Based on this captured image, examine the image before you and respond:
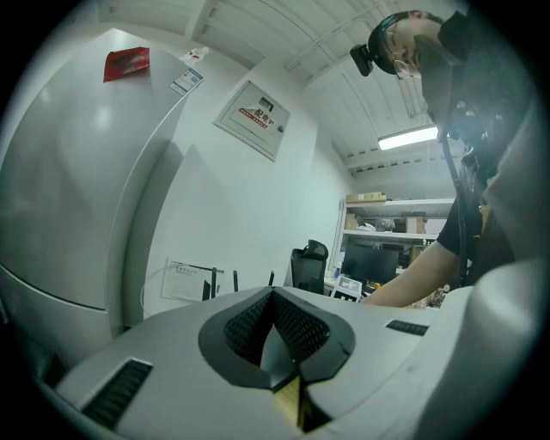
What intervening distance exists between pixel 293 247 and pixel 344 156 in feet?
6.84

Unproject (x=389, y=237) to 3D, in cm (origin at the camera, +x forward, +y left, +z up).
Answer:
(136.2, -149.7, -20.6)

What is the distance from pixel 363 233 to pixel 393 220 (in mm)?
762

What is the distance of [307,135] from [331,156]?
0.90m

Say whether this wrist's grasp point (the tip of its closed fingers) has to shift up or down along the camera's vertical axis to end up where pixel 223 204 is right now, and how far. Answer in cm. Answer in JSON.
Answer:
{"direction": "up", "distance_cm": 14.9}

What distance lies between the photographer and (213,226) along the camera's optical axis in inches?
25.15

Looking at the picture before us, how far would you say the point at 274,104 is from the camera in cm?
84.5

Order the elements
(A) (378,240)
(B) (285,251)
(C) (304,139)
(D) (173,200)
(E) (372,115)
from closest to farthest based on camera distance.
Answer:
(D) (173,200)
(B) (285,251)
(C) (304,139)
(E) (372,115)
(A) (378,240)

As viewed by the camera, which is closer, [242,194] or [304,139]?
[242,194]

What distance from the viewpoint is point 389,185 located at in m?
1.84

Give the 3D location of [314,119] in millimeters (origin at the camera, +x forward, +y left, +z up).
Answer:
(1178, -442, 1118)

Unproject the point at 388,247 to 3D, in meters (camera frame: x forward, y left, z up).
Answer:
(1.687, -1.847, -0.409)

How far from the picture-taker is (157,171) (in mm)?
473

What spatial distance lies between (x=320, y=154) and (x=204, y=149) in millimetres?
1486

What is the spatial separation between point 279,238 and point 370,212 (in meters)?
1.74

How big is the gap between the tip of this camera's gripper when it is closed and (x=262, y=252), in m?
0.74

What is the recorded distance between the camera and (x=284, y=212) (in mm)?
930

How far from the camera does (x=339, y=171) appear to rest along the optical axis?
194.8cm

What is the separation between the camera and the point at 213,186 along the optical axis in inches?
24.88

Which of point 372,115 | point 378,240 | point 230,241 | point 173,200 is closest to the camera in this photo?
point 173,200

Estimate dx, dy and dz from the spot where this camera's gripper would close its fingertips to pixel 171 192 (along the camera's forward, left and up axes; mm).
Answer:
(402, 492, 190)

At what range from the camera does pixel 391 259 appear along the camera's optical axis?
1.05 meters

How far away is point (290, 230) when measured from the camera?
38.25 inches

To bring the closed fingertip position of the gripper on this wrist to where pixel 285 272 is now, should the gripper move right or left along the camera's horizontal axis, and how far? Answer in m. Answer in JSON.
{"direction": "right", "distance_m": 0.078}

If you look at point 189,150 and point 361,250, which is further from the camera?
point 361,250

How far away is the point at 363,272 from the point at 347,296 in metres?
1.33

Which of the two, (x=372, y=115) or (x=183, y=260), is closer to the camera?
(x=183, y=260)
